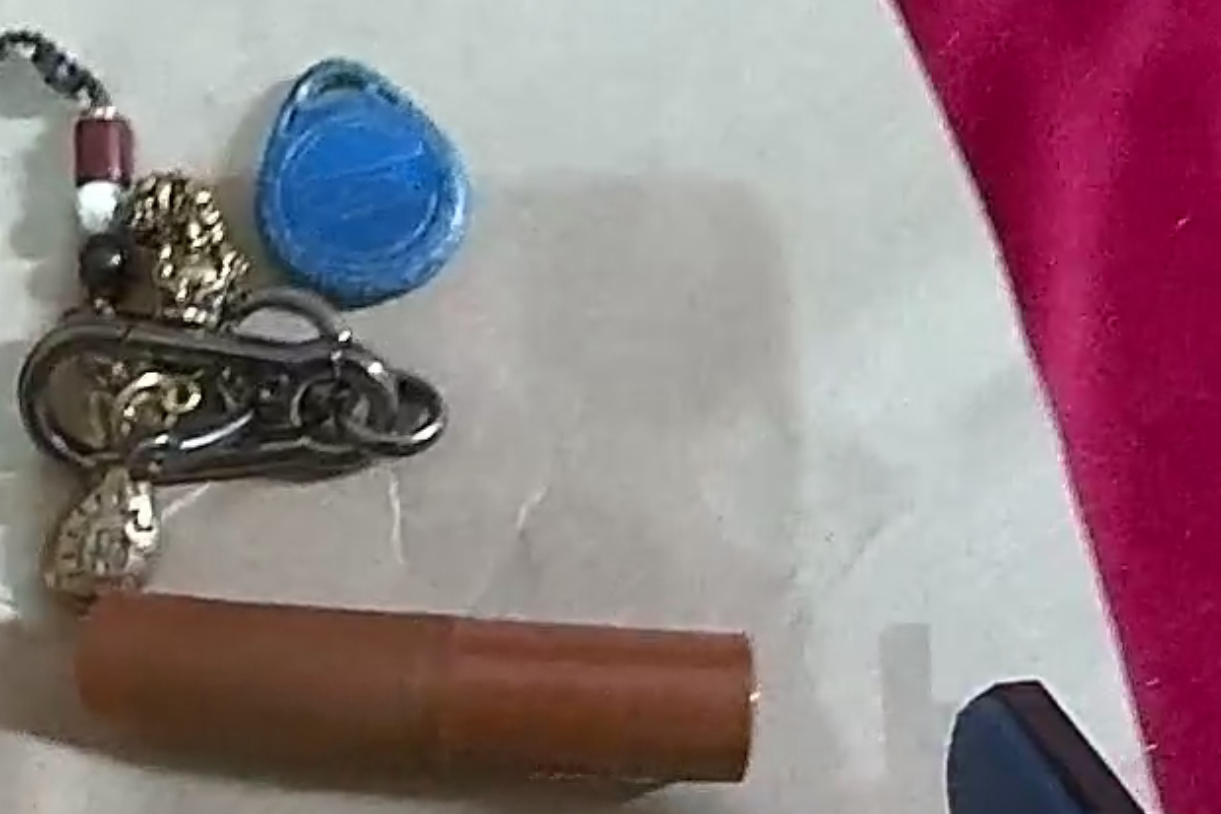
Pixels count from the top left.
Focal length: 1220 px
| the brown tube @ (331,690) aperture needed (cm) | 1.6 |
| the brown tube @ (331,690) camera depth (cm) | 12.1 |
